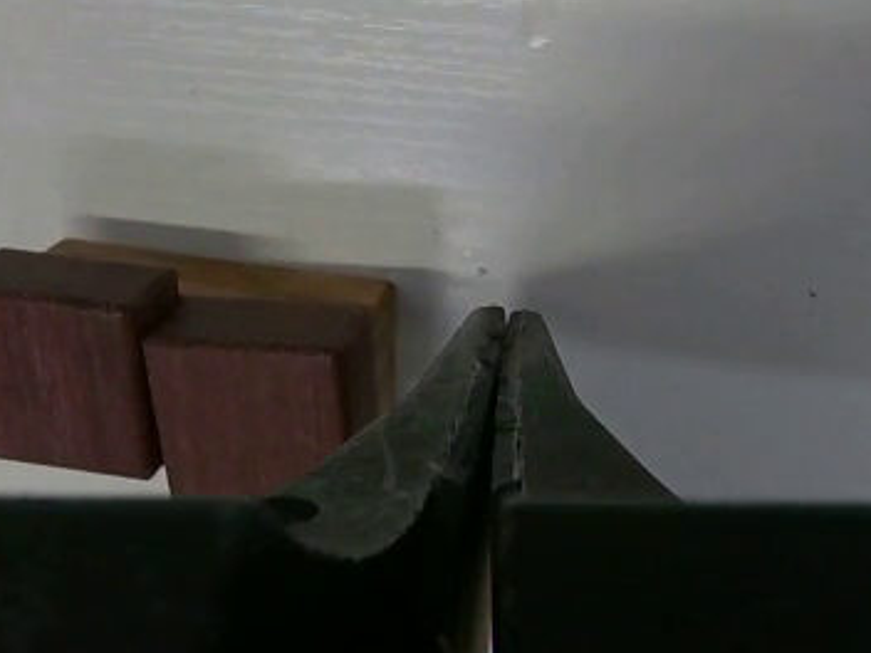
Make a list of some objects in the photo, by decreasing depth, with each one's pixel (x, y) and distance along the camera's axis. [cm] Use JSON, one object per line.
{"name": "light brown wooden block", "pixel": [196, 275], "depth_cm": 15.6}
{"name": "dark brown wooden block", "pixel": [251, 396], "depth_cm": 13.7}

